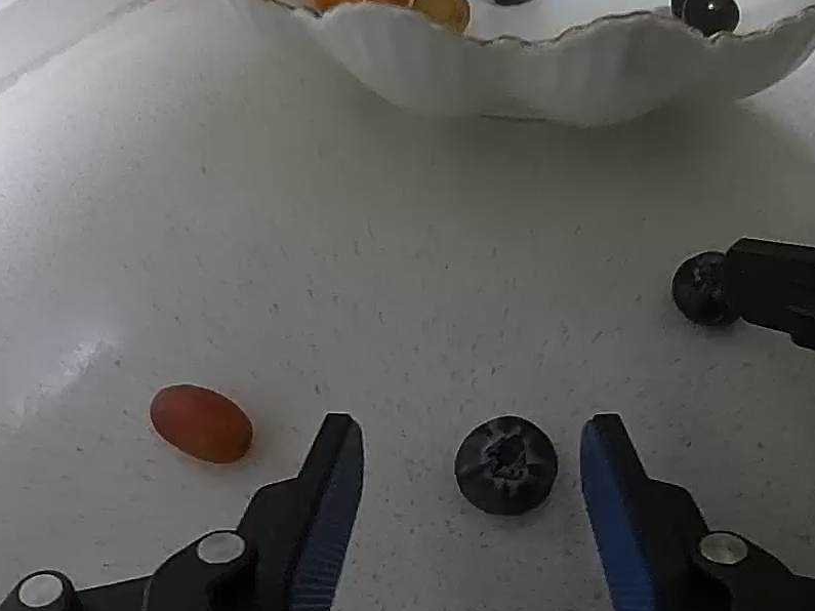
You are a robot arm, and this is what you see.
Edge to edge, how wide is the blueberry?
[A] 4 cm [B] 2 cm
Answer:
B
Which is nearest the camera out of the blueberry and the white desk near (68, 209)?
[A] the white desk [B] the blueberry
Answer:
B
